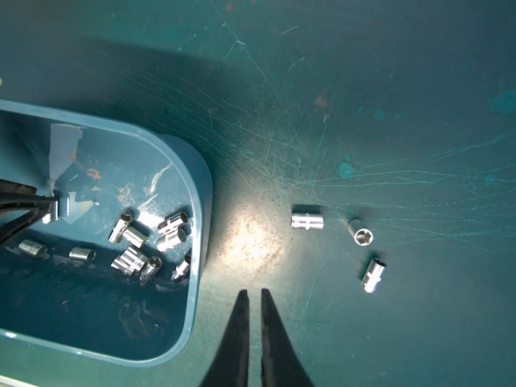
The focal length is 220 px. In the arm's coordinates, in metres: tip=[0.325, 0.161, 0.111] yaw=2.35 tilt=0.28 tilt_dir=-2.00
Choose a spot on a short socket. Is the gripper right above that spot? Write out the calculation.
Short socket: pixel (174, 238)
Where the gripper would land: (267, 224)
Error right in the image ≈ -0.081 m
Error up in the image ≈ -0.011 m
Image right, in the arm's axes = (cos(yaw), sin(yaw)) = (cos(2.35), sin(2.35)) = (-0.703, 0.711)
Image up, in the arm's axes = (-sin(yaw), cos(yaw)) = (-0.711, -0.703)
Move = error right × image right + error up × image up = -0.081 × (-0.703, 0.711) + (-0.011) × (-0.711, -0.703) = (0.065, -0.050) m
Target = tip + move = (0.325, 0.161) + (0.065, -0.050) = (0.390, 0.111) m
Length of the move = √(0.065² + (-0.050)²) = 0.082 m
Lined up (within 0.02 m)? 0.082 ≥ 0.02, so no
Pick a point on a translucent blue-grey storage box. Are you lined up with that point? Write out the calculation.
Translucent blue-grey storage box: pixel (56, 301)
Where the gripper would land: (267, 224)
Error right in the image ≈ -0.185 m
Error up in the image ≈ -0.063 m
Image right, in the arm's axes = (cos(yaw), sin(yaw)) = (cos(2.35), sin(2.35)) = (-0.703, 0.711)
Image up, in the arm's axes = (-sin(yaw), cos(yaw)) = (-0.711, -0.703)
Move = error right × image right + error up × image up = -0.185 × (-0.703, 0.711) + (-0.063) × (-0.711, -0.703) = (0.175, -0.087) m
Target = tip + move = (0.325, 0.161) + (0.175, -0.087) = (0.500, 0.074) m
Length of the move = √(0.175² + (-0.087)²) = 0.195 m
Lined up (within 0.02 m)? 0.195 ≥ 0.02, so no
